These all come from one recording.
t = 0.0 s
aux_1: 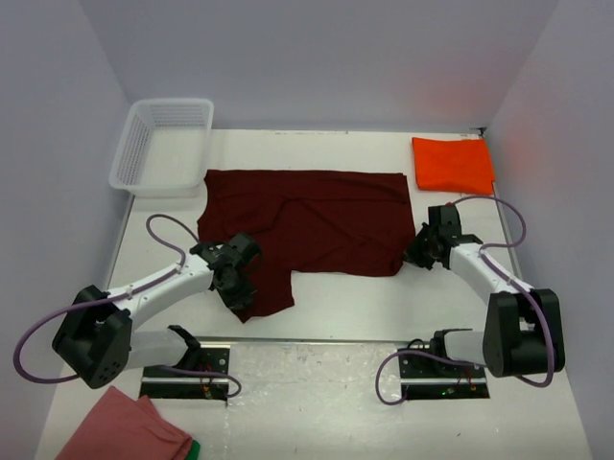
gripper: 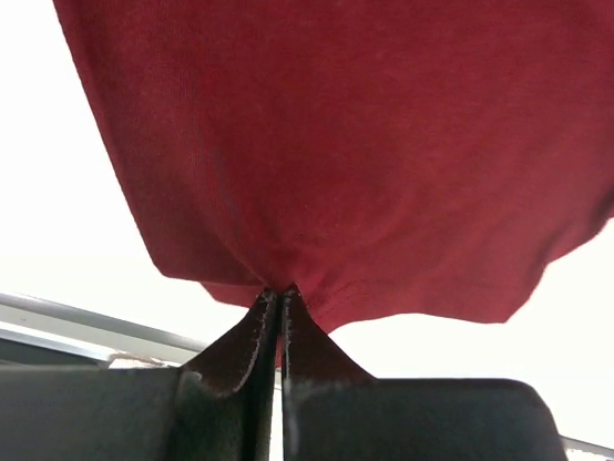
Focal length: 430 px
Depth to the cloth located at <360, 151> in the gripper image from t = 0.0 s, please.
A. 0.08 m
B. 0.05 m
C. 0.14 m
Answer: C
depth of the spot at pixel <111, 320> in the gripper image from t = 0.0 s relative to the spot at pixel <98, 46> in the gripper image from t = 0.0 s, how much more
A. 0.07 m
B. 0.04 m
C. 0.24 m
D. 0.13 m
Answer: A
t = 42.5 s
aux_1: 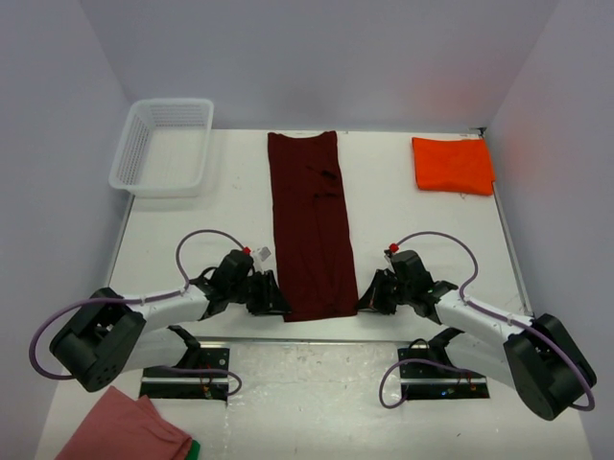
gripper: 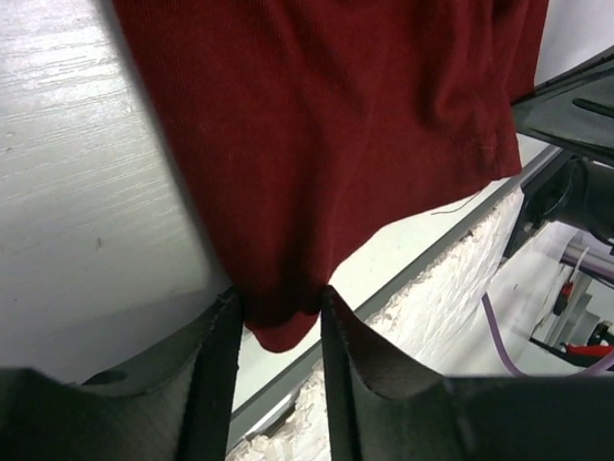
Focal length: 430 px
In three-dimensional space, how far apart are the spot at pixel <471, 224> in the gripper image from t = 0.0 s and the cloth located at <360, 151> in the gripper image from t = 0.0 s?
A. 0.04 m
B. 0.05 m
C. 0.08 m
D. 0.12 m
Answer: B
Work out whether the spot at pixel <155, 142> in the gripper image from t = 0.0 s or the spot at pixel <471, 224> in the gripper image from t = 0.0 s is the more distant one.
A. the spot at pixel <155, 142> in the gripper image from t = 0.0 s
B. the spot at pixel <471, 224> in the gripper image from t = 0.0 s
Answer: B
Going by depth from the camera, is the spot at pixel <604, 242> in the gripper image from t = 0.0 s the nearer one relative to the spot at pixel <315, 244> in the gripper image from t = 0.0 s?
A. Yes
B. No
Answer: B
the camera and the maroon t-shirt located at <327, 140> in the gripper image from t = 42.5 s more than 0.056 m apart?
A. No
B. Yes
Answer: B
